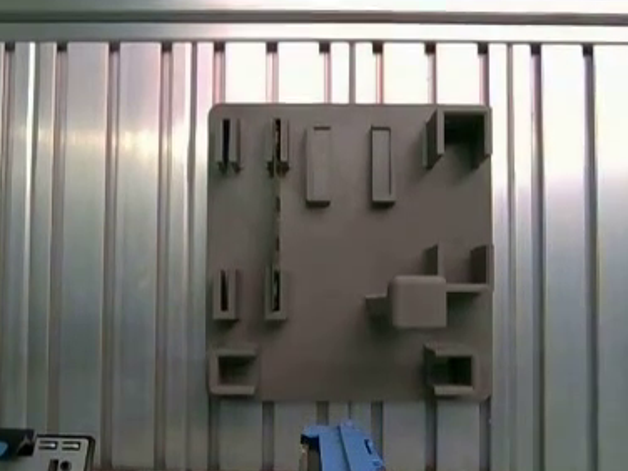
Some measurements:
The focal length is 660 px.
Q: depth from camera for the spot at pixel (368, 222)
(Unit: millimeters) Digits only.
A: 482
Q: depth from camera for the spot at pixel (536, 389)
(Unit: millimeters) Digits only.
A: 480
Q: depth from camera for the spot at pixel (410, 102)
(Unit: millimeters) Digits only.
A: 504
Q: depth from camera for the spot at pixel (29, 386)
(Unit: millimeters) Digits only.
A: 477
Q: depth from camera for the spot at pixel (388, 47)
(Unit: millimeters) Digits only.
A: 509
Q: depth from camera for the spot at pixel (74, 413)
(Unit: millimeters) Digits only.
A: 474
